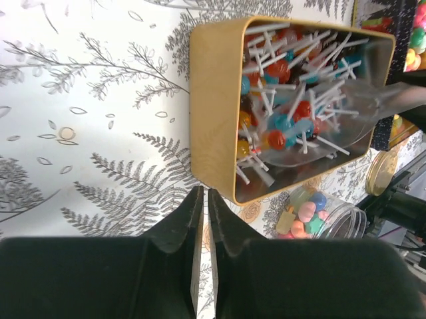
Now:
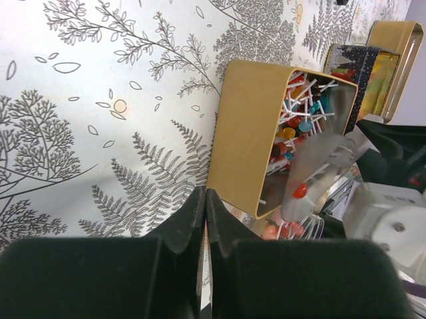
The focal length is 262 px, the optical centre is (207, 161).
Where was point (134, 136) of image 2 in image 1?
[92, 157]
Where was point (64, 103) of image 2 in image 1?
[4, 144]
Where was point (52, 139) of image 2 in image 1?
[5, 177]
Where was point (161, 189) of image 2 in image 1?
[142, 199]
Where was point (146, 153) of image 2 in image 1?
[112, 170]
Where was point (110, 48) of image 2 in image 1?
[36, 83]
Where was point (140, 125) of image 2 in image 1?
[96, 145]
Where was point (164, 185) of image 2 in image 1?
[145, 195]
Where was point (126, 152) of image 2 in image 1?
[89, 173]
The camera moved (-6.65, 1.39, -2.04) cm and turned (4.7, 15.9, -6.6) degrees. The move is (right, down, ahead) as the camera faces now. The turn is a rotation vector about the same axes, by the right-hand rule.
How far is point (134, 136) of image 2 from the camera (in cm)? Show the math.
Match in image 1: (92, 157)
Lens distortion: small
Without the rotation = (92, 157) rotated by (-4.7, -15.9, 6.6) degrees = (-9, 159)
Disparity in x = -9 − 134 = -143 px
Pixels from centre = -9 − 207 = -216 px
Depth = (focal length × move right − pixels from centre × move ahead) ÷ disparity = (262 × (-6.65) − (-216) × (-2.04)) ÷ (-143) = (-1742.3 − 440.64) ÷ (-143) = -2182.94 ÷ (-143) = 15.3 cm
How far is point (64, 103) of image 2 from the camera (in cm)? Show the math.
Match in image 1: (4, 144)
Lens distortion: small
Without the rotation = (4, 144) rotated by (-4.7, -15.9, 6.6) degrees = (-143, 128)
Disparity in x = -143 − 64 = -207 px
Pixels from centre = -143 − 207 = -350 px
Depth = (focal length × move right − pixels from centre × move ahead) ÷ disparity = (262 × (-6.65) − (-350) × (-2.04)) ÷ (-207) = (-1742.3 − 714) ÷ (-207) = -2456.3 ÷ (-207) = 11.9 cm
